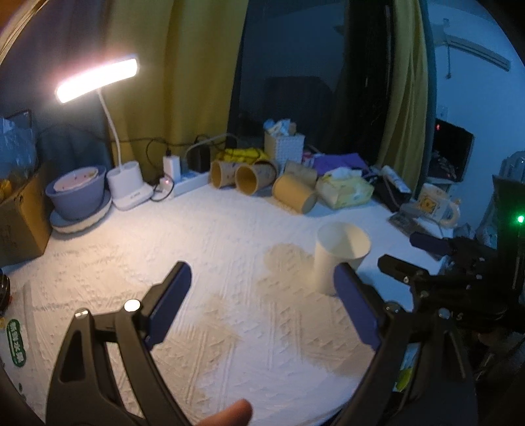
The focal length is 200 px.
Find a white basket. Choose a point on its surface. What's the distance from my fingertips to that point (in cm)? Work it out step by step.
Where the fingertips would meet: at (259, 264), depth ≈ 13.1 cm
White basket: at (281, 148), depth ≈ 56.0 cm
Ahead = object depth - fingertip depth = 56.0 - 13.1 = 42.9 cm
Right of the fingertips ≈ 6.2 cm
Down from the fingertips ≈ -21.8 cm
Total distance = sqrt(ahead^2 + right^2 + down^2) = sqrt(42.9^2 + 6.2^2 + (-21.8)^2) = 48.5 cm
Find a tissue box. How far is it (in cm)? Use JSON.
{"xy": [350, 191], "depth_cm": 42.7}
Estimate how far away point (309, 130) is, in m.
0.912
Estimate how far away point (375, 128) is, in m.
0.940
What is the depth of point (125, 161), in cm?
40.4
